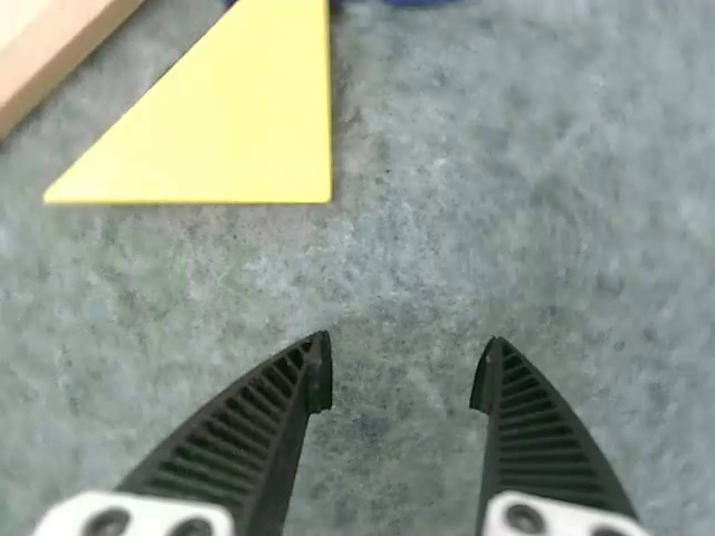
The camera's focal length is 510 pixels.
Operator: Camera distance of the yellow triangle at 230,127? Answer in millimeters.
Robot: 131
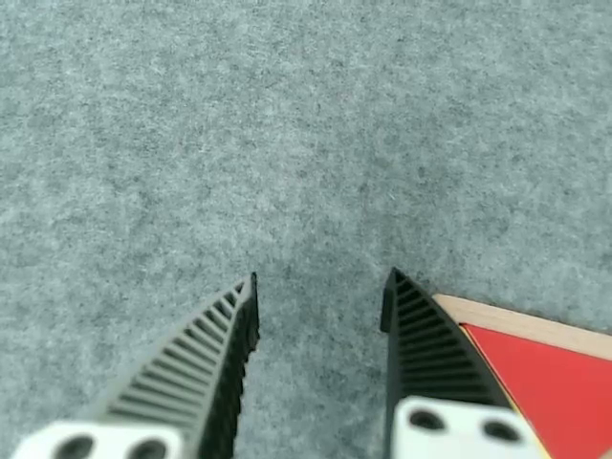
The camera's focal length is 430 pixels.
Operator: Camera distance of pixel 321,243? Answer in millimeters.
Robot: 167
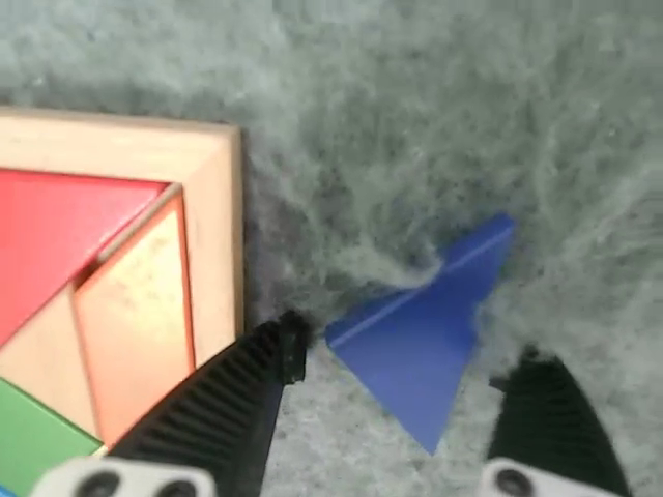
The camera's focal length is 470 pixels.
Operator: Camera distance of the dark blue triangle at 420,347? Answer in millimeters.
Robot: 115
